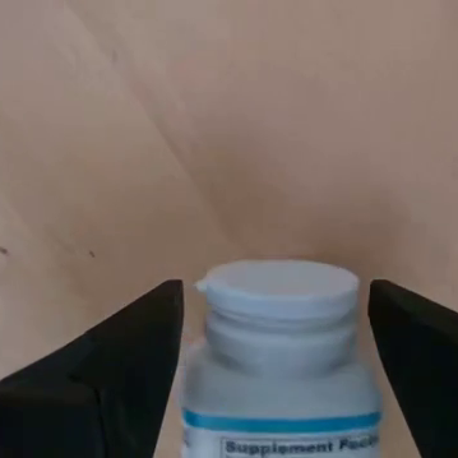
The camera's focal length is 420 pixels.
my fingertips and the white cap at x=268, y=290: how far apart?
Estimated at 0.8 cm.
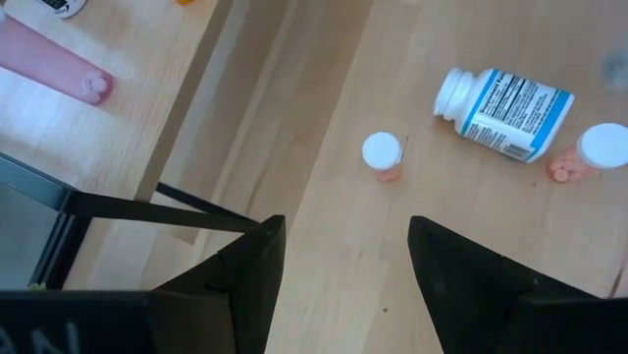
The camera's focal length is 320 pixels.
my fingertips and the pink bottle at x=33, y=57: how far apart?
Estimated at 18.7 cm.
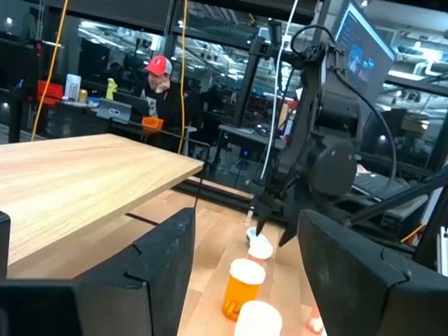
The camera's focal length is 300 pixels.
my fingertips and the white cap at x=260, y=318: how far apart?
Estimated at 20.6 cm.
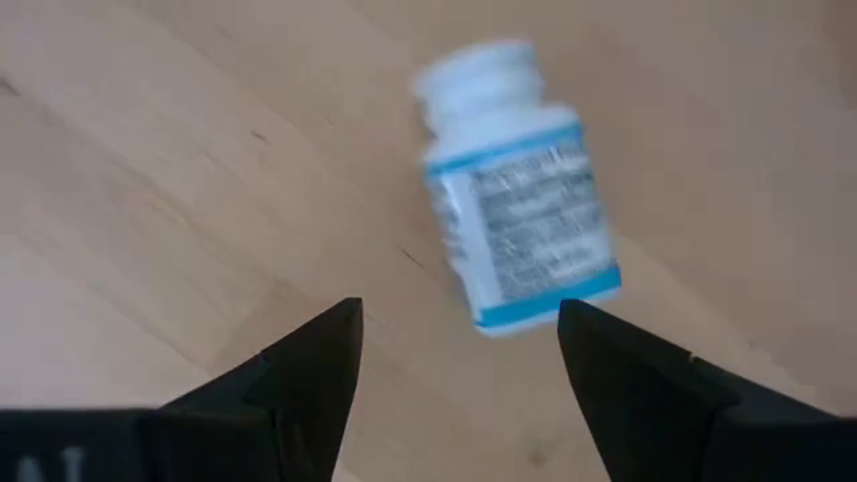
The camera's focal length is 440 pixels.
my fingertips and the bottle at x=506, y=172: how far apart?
Estimated at 4.9 cm.
